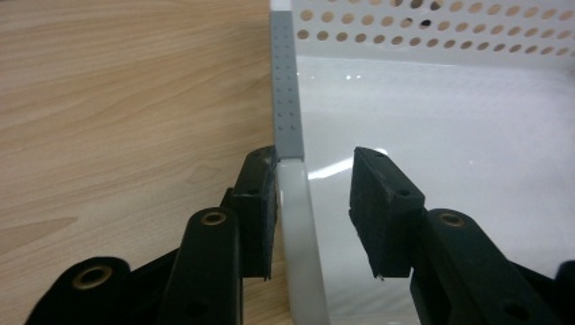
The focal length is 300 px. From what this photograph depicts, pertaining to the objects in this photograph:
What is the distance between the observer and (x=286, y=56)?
0.463 ft

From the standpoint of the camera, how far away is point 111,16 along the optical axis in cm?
23.6

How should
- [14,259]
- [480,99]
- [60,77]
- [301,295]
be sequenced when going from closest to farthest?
[301,295]
[14,259]
[60,77]
[480,99]

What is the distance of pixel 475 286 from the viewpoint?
0.051 m

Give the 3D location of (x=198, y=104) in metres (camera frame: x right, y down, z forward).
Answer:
(-0.063, -0.041, 0.207)

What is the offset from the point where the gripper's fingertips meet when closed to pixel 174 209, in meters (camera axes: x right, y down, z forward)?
(-0.076, 0.020, 0.059)

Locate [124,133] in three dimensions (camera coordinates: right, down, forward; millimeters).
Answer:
(-107, -19, 191)

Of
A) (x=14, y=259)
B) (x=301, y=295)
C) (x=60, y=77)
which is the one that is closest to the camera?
(x=301, y=295)

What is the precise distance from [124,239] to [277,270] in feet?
0.284

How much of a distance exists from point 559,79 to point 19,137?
415 mm

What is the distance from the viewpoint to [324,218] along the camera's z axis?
181 mm

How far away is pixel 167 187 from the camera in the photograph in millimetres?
178

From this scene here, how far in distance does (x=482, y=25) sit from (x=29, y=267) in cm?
32.7

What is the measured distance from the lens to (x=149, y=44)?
22.8cm

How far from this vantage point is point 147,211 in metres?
0.170

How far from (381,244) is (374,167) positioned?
23mm

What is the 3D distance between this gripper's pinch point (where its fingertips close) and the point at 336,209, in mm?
77

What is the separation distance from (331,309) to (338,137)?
110 millimetres

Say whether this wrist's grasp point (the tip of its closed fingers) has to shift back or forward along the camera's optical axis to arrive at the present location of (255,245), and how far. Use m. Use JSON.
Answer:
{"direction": "back", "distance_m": 0.035}

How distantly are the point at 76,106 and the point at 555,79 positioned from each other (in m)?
0.382

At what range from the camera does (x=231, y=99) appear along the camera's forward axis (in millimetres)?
212

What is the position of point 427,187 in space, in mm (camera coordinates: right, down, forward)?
(94, 17, 197)

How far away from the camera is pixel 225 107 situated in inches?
8.20

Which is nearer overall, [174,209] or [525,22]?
[174,209]

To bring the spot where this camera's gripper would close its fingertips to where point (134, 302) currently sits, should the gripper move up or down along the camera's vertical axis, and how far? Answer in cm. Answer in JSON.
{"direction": "down", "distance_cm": 2.2}

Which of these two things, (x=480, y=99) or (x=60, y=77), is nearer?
(x=60, y=77)
